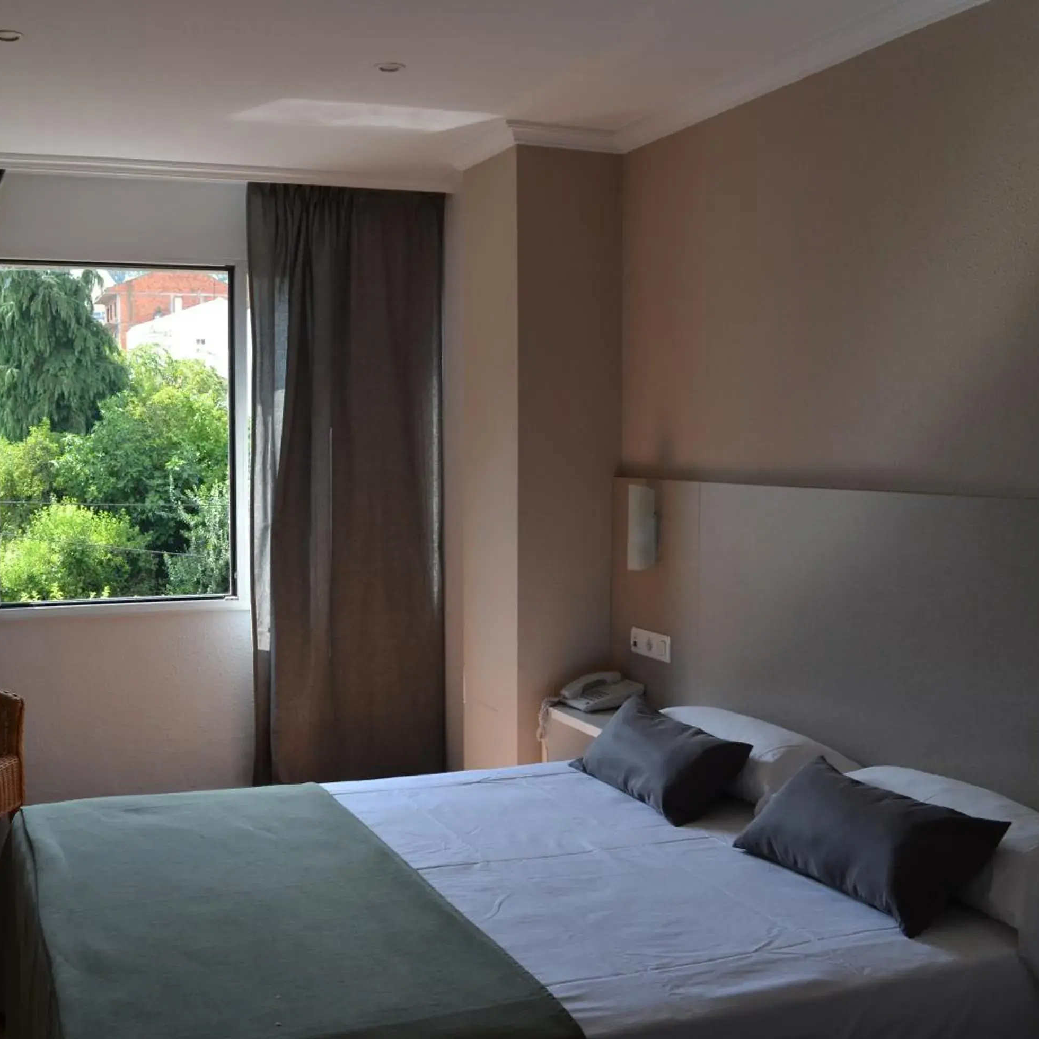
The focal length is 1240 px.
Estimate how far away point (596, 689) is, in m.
4.160
